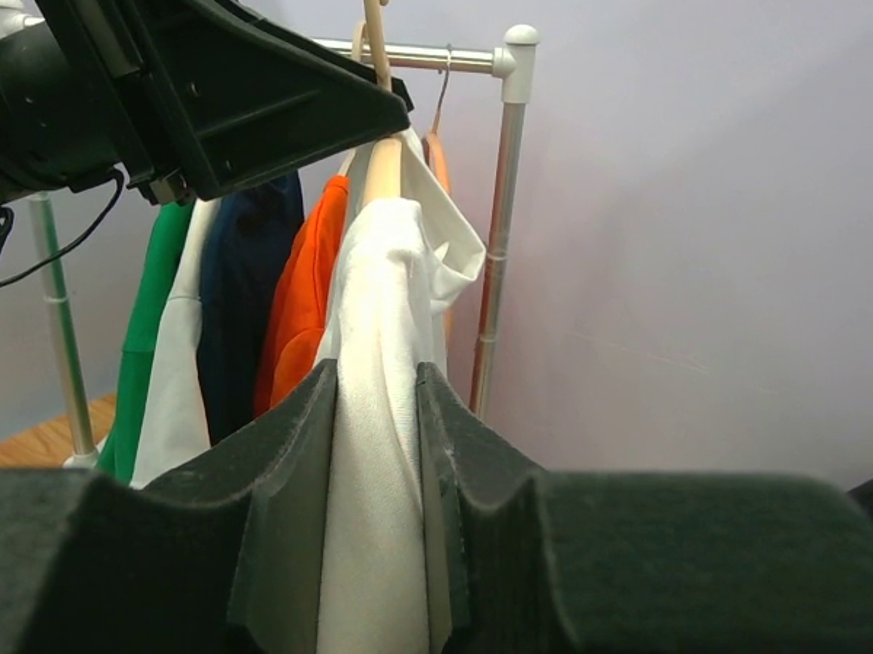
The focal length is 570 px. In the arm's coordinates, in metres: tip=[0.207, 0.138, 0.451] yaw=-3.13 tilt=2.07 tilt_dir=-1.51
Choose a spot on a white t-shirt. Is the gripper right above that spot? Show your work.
White t-shirt: pixel (380, 291)
Going straight down, the gripper lands at: (378, 376)
Error right in the image ≈ -0.001 m
Error up in the image ≈ 0.013 m
Image right, in the arm's axes = (cos(yaw), sin(yaw)) = (cos(-3.13), sin(-3.13)) = (-1.000, -0.012)
Image up, in the arm's axes = (-sin(yaw), cos(yaw)) = (0.012, -1.000)
Move = error right × image right + error up × image up = -0.001 × (-1.000, -0.012) + 0.013 × (0.012, -1.000) = (0.001, -0.013) m
New position = tip + move = (0.207, 0.138) + (0.001, -0.013) = (0.208, 0.125) m
Distance to move = √(0.001² + (-0.013)²) = 0.013 m
Lined up (within 0.02 m)? 0.013 < 0.02, so yes
